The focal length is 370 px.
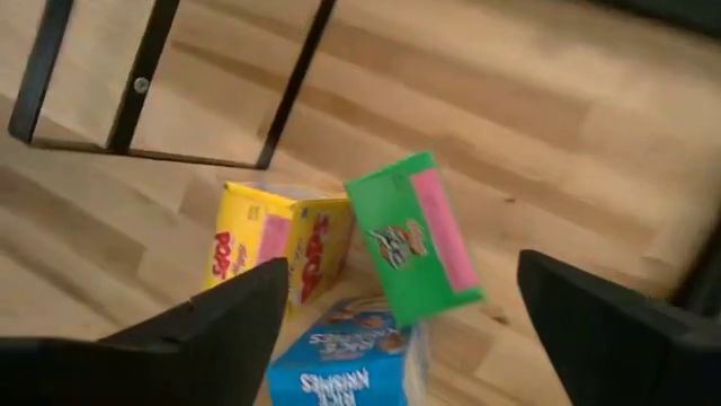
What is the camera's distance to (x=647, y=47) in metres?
0.244

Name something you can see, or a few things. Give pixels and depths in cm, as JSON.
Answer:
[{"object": "green box", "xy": [411, 236], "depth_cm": 16.4}]

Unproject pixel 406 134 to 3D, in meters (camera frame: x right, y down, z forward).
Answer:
(0.030, -0.053, 0.283)

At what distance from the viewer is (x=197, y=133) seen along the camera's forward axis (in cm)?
32.5

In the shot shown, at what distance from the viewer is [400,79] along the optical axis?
0.283 meters

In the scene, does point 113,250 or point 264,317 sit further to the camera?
point 113,250

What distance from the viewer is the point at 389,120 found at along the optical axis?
0.286m

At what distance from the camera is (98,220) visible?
352mm

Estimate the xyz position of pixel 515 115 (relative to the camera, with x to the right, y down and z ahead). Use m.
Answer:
(0.108, -0.064, 0.265)

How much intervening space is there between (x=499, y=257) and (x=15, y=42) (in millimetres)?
511

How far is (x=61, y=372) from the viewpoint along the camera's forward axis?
38mm

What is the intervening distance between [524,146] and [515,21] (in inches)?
3.55

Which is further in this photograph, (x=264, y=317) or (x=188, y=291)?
(x=188, y=291)

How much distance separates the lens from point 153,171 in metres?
0.336

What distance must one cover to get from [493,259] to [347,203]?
117 mm

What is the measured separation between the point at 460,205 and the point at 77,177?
14.48 inches

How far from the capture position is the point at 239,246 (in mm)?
177
